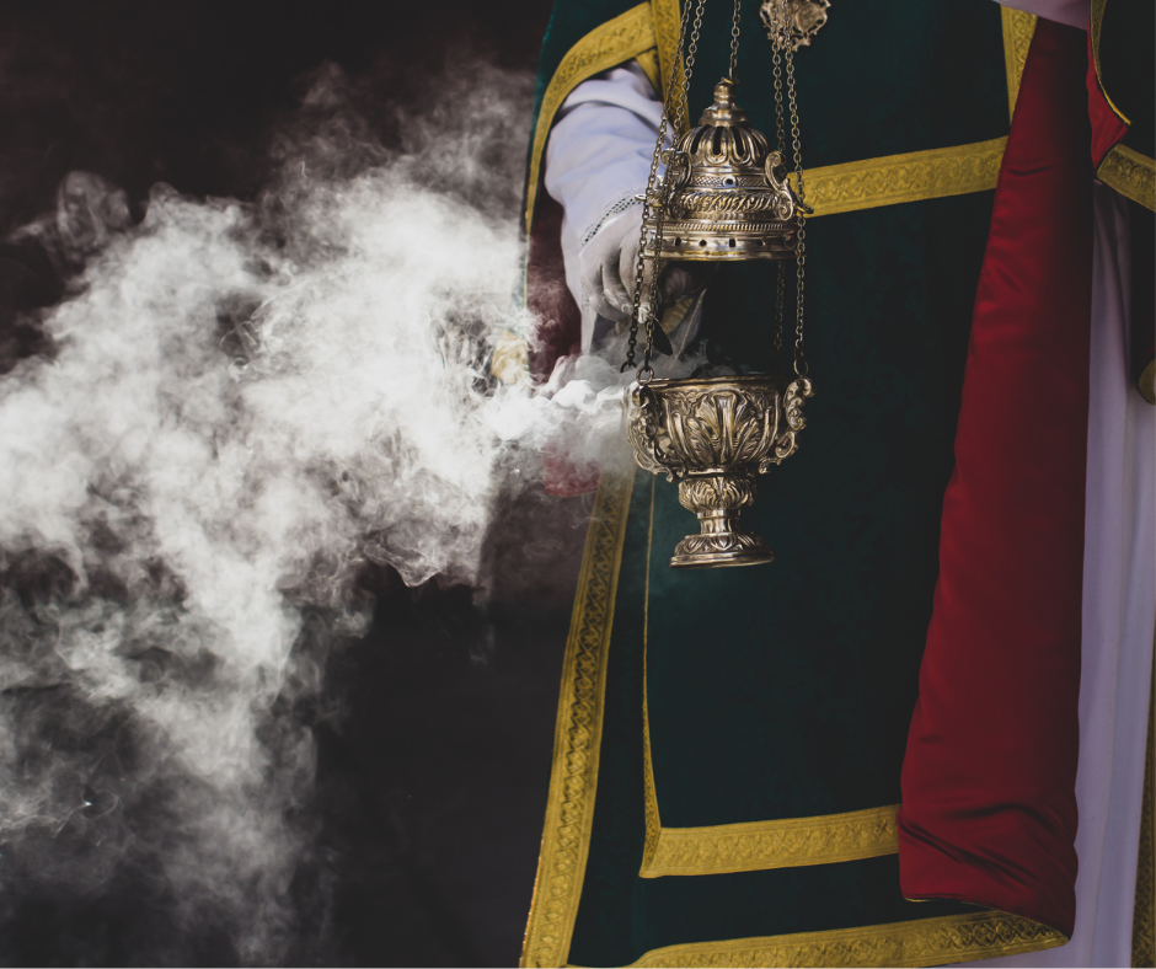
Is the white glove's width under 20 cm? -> yes
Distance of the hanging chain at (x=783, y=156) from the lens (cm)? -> 121.1
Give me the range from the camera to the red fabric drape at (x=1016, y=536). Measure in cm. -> 110.7
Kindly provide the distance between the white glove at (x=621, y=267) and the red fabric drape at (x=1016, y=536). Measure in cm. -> 37.1
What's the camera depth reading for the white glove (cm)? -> 112.6
